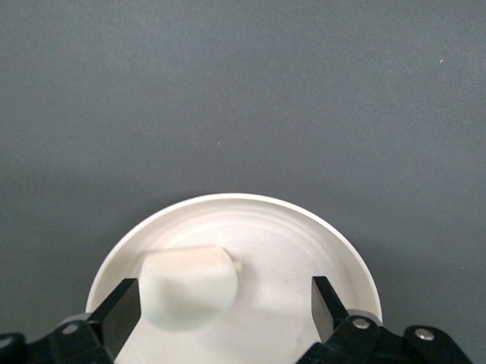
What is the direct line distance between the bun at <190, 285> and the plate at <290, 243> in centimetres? 7.5 centimeters
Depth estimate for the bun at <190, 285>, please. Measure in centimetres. 20.1 centimeters
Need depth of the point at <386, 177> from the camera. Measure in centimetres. 20.7 centimeters
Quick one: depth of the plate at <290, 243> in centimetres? 20.9 centimeters
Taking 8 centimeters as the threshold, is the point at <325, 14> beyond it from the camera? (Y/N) Y
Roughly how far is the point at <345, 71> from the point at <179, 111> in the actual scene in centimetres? 11.4 centimeters
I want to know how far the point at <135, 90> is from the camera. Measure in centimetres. 19.7 centimeters
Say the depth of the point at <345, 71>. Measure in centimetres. 19.5 centimeters
